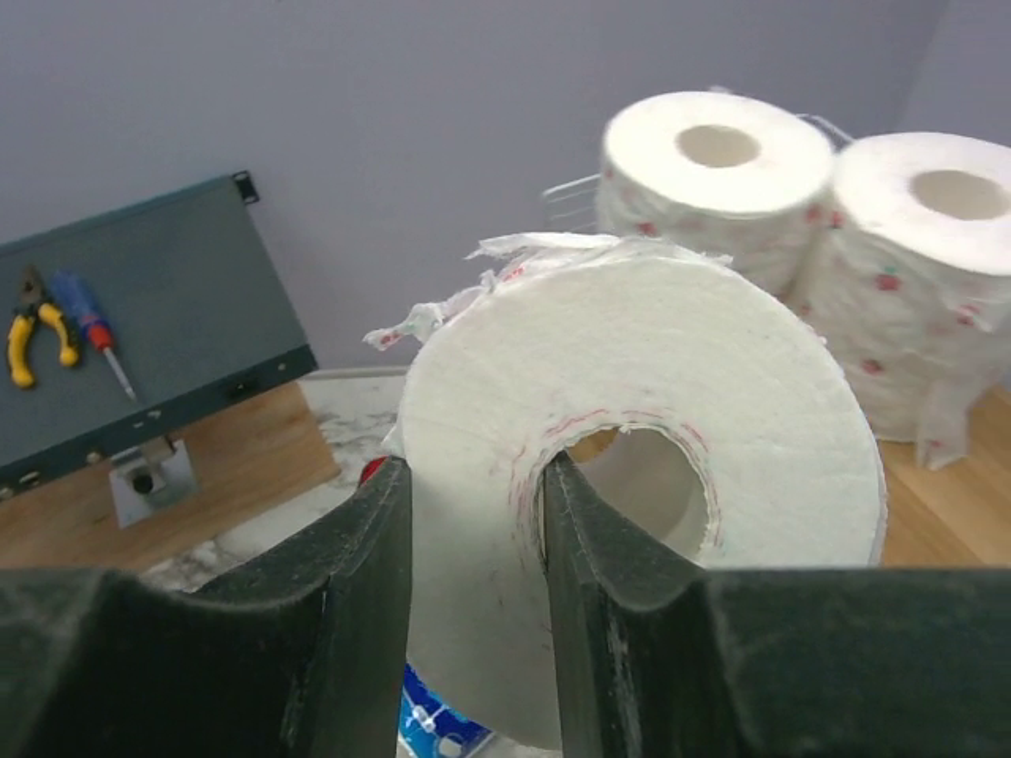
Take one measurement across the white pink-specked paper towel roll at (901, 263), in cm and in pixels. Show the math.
Physical span ≈ 15.1 cm
Opposite edges: (901, 135), (901, 439)
Span in pixels = 439 - 135 = 304 px
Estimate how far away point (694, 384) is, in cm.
13.1
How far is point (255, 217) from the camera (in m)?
0.752
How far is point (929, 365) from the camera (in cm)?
27.7
